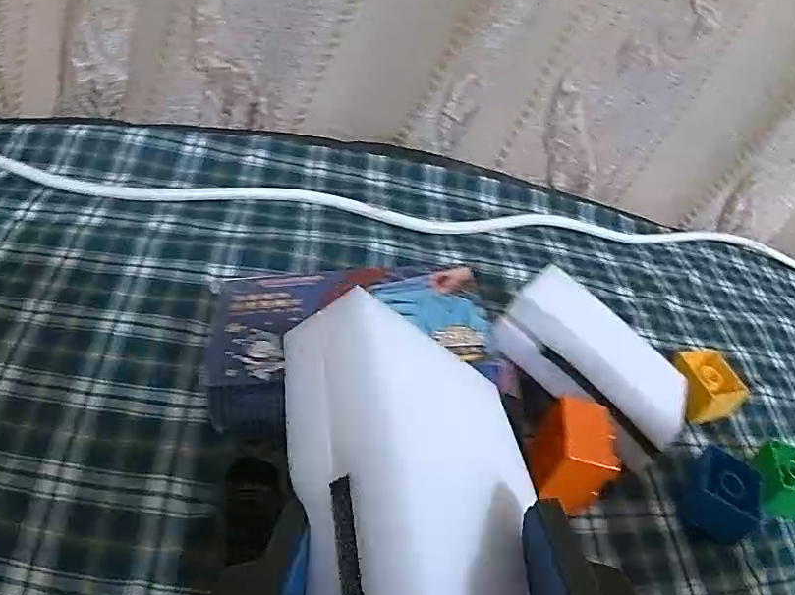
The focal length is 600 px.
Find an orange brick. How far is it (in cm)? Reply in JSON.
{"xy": [573, 458], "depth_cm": 19.8}
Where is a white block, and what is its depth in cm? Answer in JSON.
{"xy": [387, 413], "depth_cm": 10.9}
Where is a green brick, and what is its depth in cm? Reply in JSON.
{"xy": [791, 480], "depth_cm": 23.6}
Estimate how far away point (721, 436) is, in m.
0.276
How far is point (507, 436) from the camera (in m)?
0.143
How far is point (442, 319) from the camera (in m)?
0.212
